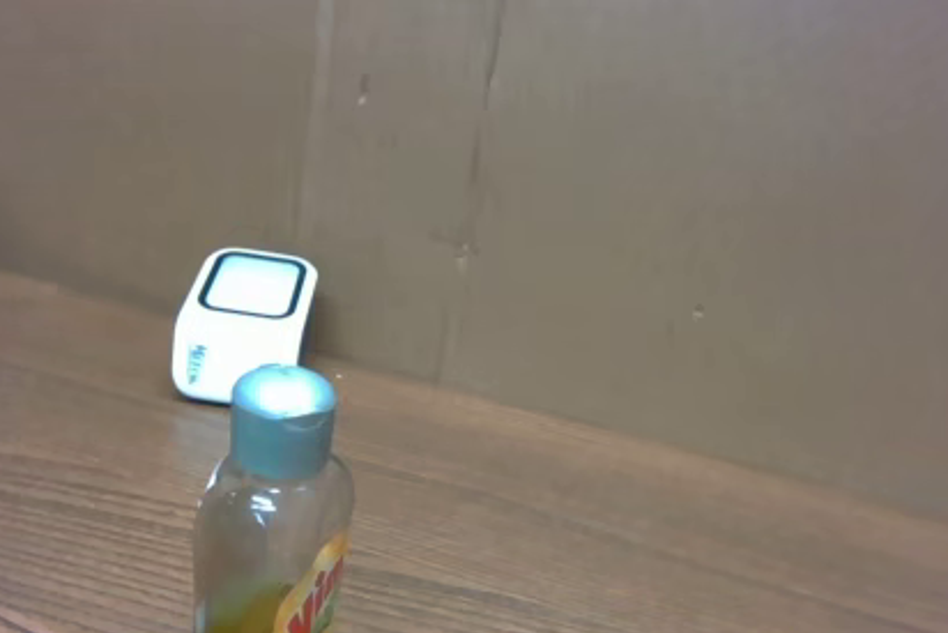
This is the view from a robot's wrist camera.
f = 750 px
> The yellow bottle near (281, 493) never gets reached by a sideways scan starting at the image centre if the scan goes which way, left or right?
right
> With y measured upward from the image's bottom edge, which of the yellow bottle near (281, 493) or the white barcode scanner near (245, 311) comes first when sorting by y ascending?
the yellow bottle
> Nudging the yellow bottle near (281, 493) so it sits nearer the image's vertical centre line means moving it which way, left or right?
right
